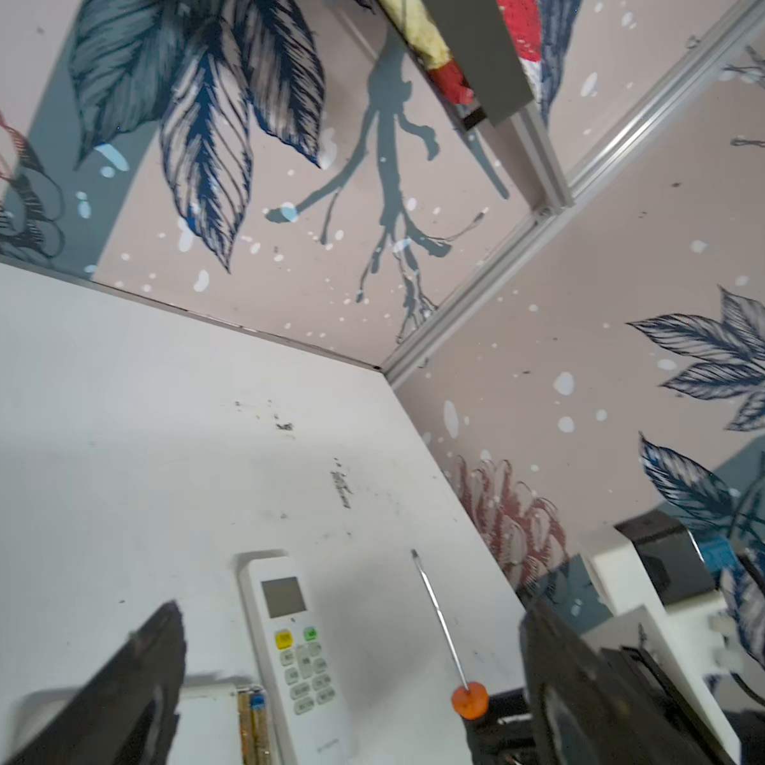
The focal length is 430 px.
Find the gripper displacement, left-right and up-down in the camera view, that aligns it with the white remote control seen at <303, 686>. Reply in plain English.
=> About 1.1 inches left and 8.6 inches down.
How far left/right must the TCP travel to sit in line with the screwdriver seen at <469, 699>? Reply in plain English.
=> My estimate is 2.5 inches right.
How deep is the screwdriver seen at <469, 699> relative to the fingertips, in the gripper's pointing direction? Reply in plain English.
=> It's 2.7 inches.
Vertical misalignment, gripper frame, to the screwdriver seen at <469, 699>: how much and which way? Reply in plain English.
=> That's 6.2 inches down, gripper frame.
